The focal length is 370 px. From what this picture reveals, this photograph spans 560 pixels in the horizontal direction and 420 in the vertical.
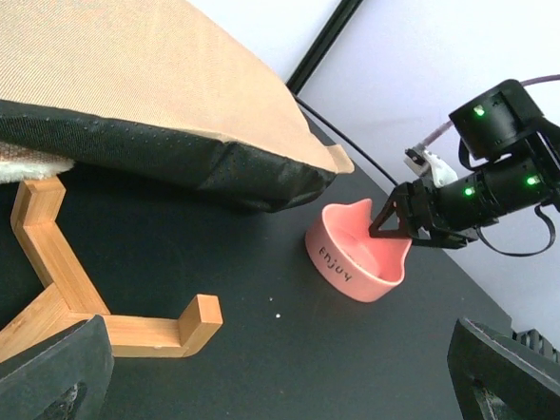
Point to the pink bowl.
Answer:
[357,258]

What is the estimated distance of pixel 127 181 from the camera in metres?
0.345

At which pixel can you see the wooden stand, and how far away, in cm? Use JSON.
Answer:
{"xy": [62, 277], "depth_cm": 22.5}

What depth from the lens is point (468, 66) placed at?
715 mm

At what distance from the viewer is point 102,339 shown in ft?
0.299

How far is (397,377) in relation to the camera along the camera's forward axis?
368 millimetres

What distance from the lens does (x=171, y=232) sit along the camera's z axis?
331mm

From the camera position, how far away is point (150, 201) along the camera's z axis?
343 mm

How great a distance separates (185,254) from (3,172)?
15.0 centimetres

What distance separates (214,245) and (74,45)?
0.203 meters

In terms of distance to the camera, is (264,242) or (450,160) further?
(450,160)

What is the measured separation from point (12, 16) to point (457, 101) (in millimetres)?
741

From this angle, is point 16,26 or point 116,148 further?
point 116,148

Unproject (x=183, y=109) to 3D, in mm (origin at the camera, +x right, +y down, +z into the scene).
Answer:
(-63, -66, 246)

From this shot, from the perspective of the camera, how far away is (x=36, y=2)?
0.602 ft

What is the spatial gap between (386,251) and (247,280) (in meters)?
0.206

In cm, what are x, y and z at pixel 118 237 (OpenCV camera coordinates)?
(-12.7, 2.1, 29.1)

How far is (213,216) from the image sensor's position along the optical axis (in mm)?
382

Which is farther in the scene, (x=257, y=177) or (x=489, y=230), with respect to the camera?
(x=489, y=230)
